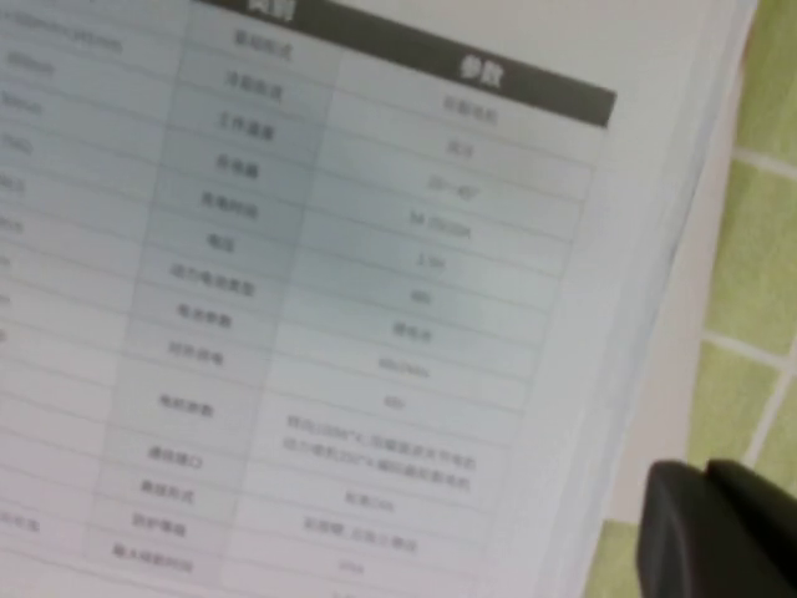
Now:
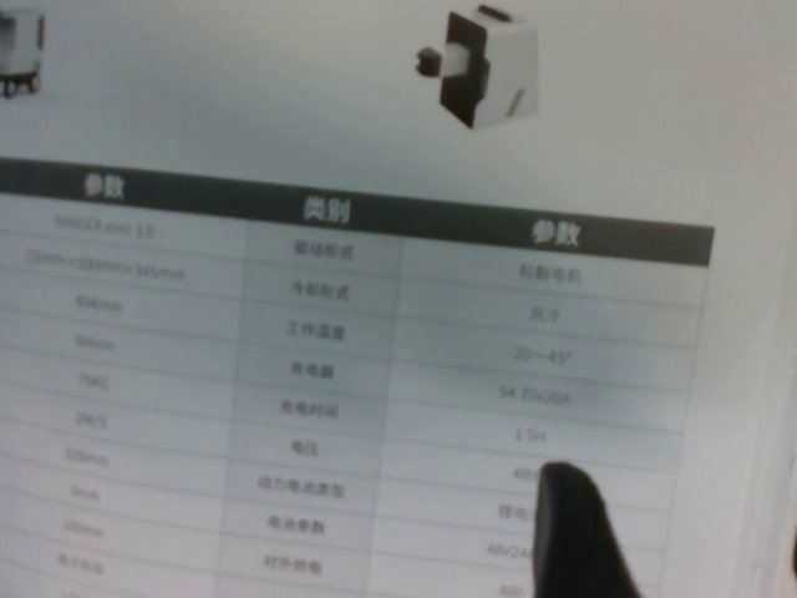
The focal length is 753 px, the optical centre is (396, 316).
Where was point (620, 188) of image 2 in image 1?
[545, 42]
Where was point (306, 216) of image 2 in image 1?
[251, 6]
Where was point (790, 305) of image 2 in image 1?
[666, 177]
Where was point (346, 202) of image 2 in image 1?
[292, 5]
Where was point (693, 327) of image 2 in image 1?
[583, 180]
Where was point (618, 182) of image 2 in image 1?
[544, 36]
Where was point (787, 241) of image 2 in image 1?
[676, 118]
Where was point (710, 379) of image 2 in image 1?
[588, 230]
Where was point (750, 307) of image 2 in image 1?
[633, 171]
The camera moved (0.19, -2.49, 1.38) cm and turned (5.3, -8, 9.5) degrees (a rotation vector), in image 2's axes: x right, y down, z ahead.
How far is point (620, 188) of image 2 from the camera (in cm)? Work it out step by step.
Same point in image 1: (545, 42)
Lens distortion: small
Without the rotation = (545, 42) rotated by (-5.3, 8, -9.5) degrees = (609, 81)
Parallax in y = 81 - 188 = -107 px
Pixels from centre = 81 - 316 = -235 px
Depth = (focal length * move down - pixels from centre * move ahead) / parallax = (753 * (-2.49) - (-235) * 1.38) / (-107) = (-1874.97 - (-324.3)) / (-107) = -1550.67 / (-107) = 14.5 cm
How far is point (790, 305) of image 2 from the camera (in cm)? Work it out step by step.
Same point in image 1: (666, 177)
Lens distortion: small
Without the rotation = (666, 177) rotated by (-5.3, 8, -9.5) degrees = (763, 188)
Parallax in y = 188 - 305 = -117 px
Pixels from centre = 188 - 316 = -128 px
Depth = (focal length * move down - pixels from centre * move ahead) / parallax = (753 * (-2.49) - (-128) * 1.38) / (-117) = (-1874.97 - (-176.64)) / (-117) = -1698.33 / (-117) = 14.5 cm
